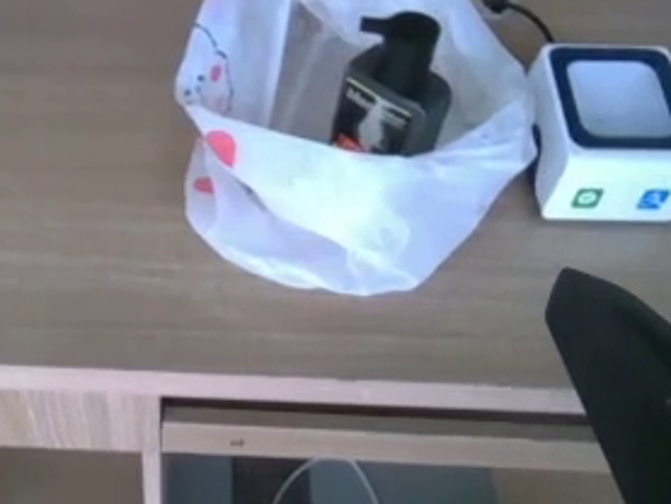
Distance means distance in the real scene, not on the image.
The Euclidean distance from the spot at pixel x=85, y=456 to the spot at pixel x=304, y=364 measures 66.7 cm.
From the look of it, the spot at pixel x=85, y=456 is 103.4 cm from the camera.
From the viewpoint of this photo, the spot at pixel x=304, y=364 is 48.4 cm away.
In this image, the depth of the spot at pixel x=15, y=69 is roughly 60.9 cm.
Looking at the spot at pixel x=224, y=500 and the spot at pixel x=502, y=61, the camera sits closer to the spot at pixel x=502, y=61.
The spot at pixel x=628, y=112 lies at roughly 59.1 cm from the camera.
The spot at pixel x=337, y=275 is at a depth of 48.0 cm.
